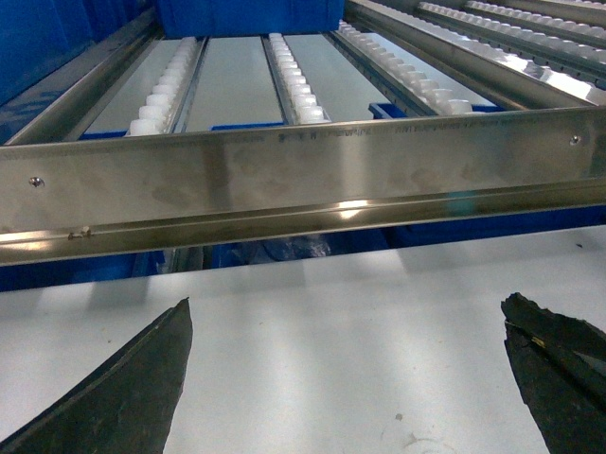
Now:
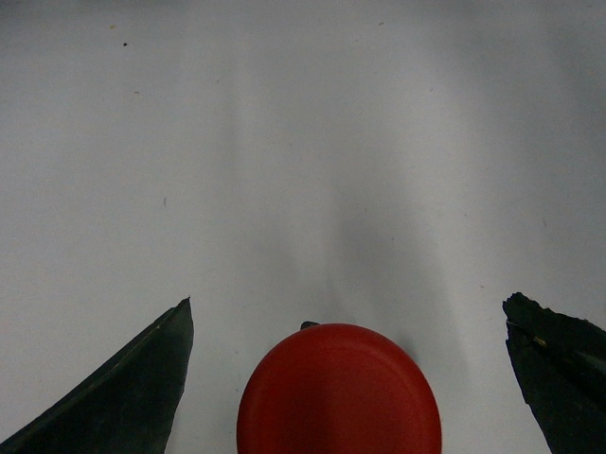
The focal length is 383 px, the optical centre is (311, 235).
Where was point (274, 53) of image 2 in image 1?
[197, 343]
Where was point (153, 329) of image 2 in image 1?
on the gripper
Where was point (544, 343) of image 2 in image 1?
on the gripper
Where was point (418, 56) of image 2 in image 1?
[279, 343]
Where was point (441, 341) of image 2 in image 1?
out of view
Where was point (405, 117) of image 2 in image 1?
[268, 384]
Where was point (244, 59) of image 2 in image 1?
hidden
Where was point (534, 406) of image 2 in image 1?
on the gripper
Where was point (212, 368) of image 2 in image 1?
out of view
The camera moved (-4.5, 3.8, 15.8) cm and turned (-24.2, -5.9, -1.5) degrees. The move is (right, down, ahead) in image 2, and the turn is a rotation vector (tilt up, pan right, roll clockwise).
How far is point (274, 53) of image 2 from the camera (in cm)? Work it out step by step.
In image 1: (197, 343)
Lens distortion: small
Corrected for the turn = (197, 343) rotated by (24.2, 5.9, 1.5) degrees = (241, 175)
Parallax in y = 175 - 53 = 122 px
Pixels from centre = 175 - 235 = -60 px
Depth = (focal length * move down - pixels from centre * move ahead) / parallax = (383 * 3.8 - (-60) * 15.8) / 122 = (1455.4 - (-948)) / 122 = 2403.4 / 122 = 19.7 cm
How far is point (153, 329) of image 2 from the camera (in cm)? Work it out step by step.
In image 1: it moves with the camera, so can't triangulate
Depth by eye: about 8.5 cm
